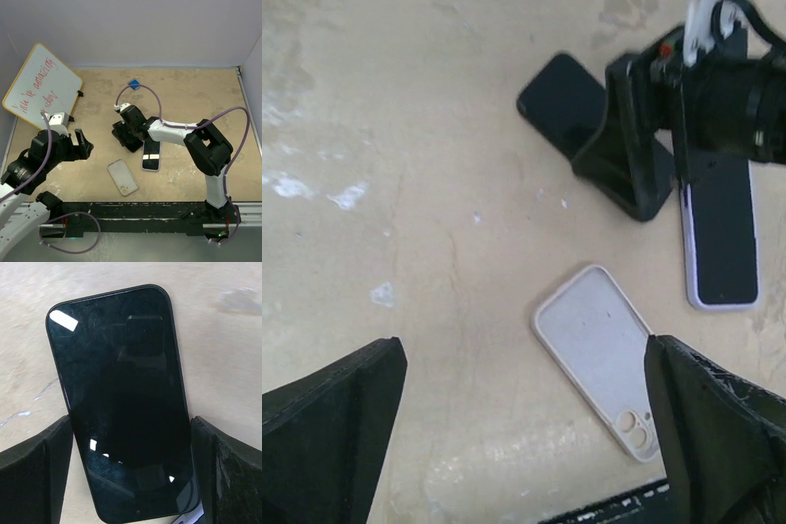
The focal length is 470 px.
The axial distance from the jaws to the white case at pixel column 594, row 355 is 11.4 cm.
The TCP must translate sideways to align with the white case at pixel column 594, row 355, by 4.2 cm right.
